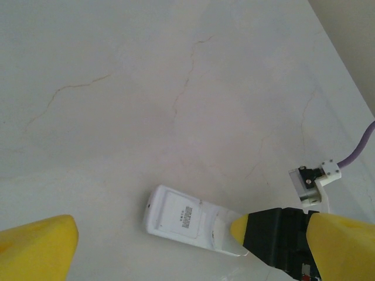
From the spot at 332,268, how far is the remote located at 182,216 (metres)? Just the number.
0.219

what is distance of the remote located at 182,216 to the camera
I need it in metres. Just the number.
0.284

Could you estimate how far the spot at 332,268 is from the camera (metres)? Just the number.
0.079

Give an estimate of the distance between the spot at 263,14 and the spot at 1,170. I need it in metres. Just the number.
0.581

How far is the spot at 286,21 from the spot at 272,226 (metres)? Just the number.
0.535

